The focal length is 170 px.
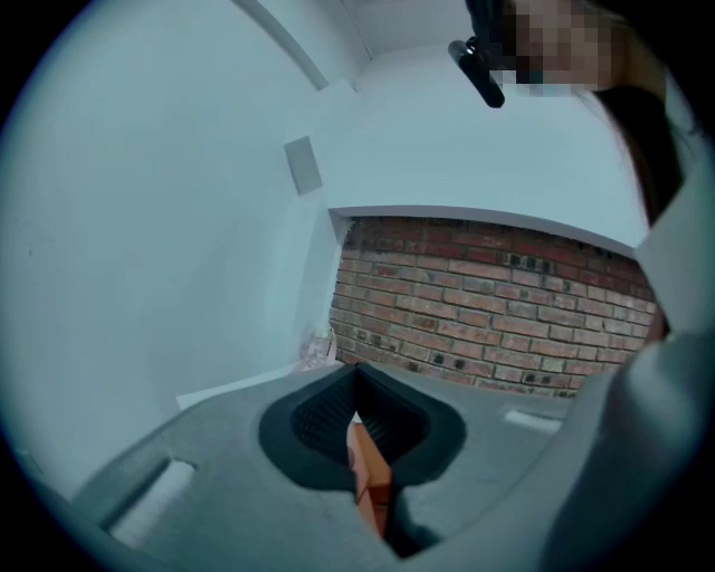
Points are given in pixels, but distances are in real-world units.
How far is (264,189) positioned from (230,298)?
415 mm

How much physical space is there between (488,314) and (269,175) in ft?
3.168

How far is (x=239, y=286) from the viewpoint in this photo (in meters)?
0.517

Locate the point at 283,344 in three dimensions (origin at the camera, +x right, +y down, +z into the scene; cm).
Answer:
(-30.2, 24.8, 63.4)

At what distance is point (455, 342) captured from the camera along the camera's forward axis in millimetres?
552

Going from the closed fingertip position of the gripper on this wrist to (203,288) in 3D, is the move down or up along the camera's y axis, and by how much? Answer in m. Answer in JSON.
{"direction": "up", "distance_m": 0.039}

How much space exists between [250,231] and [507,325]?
3.195 ft

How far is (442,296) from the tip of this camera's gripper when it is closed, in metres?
0.578

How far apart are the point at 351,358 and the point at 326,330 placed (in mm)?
202

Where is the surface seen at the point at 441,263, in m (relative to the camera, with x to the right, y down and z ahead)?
(0.326, -0.081, 0.610)

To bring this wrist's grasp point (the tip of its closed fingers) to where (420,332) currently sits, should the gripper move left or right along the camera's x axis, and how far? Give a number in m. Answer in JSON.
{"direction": "right", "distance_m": 0.235}

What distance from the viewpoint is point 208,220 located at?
389 mm

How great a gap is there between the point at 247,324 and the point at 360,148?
2.897ft

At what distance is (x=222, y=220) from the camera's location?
1.412ft

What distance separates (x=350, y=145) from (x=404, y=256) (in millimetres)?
595

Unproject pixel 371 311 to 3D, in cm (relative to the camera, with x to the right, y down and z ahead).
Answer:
(6.0, 11.6, 71.1)

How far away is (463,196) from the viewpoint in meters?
0.458

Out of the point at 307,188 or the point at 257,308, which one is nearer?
the point at 257,308

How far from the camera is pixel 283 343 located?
2.081ft

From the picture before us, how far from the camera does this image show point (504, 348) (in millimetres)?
470

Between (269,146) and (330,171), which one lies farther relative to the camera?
(330,171)

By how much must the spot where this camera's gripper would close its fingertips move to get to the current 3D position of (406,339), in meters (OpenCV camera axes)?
(0.183, 0.164, 0.522)

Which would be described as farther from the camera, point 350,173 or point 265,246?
point 350,173

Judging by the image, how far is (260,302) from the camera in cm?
60.0

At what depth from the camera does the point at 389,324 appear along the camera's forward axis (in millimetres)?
670
